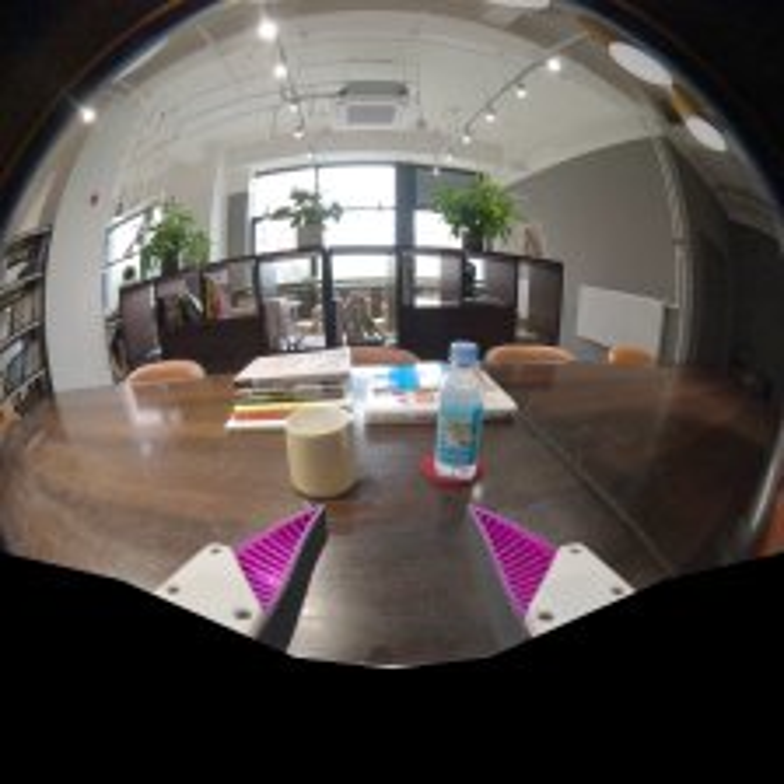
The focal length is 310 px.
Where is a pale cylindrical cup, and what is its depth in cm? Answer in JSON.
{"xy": [320, 439], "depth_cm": 33.2}
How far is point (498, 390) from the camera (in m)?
0.61
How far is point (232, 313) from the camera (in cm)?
160.9
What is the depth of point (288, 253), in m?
1.45
